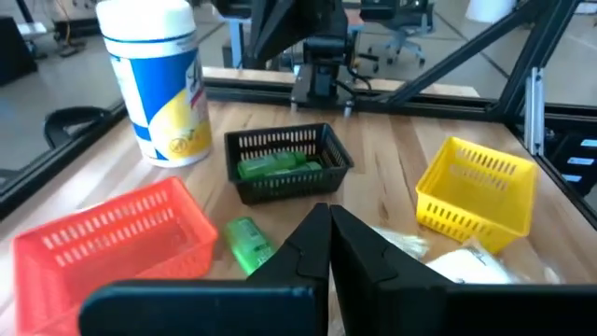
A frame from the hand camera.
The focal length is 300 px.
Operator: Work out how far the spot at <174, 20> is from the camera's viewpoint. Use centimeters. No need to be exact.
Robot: 35
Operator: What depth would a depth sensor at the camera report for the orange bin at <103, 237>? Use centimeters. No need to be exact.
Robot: 32
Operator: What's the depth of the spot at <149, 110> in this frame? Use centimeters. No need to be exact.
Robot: 39
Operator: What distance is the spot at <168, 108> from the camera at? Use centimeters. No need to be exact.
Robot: 40
